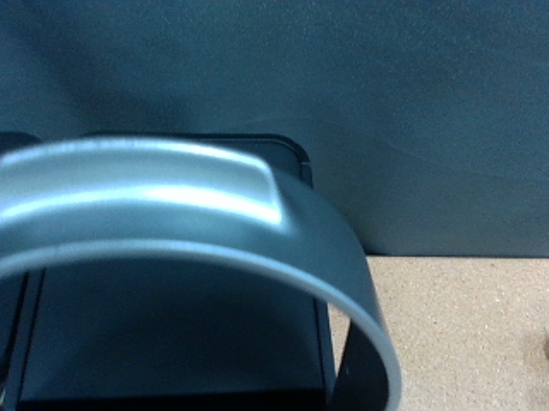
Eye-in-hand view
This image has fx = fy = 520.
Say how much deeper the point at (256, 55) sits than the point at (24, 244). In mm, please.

265 millimeters

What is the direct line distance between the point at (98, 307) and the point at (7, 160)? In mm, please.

121 millimeters

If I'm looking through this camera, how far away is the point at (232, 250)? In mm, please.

93 millimeters

